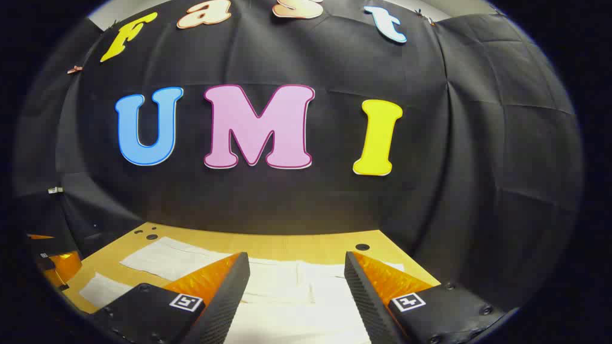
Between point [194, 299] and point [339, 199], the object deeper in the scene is point [339, 199].
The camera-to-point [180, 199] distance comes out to 60.2 cm.
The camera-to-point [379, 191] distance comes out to 72.8 cm.
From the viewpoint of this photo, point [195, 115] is 52.2 cm away.
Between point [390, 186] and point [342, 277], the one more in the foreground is point [342, 277].
